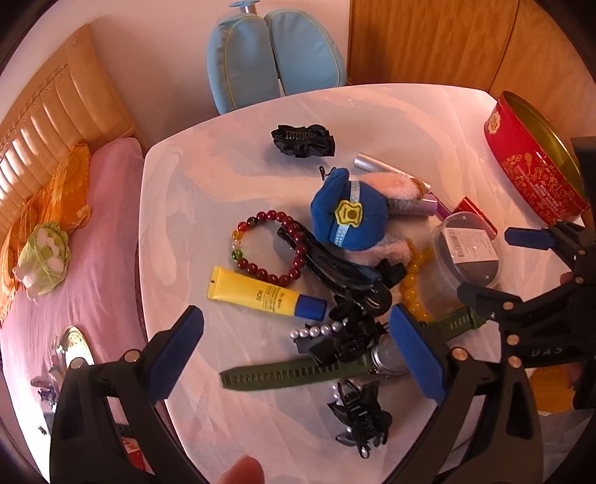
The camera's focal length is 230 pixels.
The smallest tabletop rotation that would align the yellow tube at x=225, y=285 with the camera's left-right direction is 11 degrees.
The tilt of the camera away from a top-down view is 24 degrees.
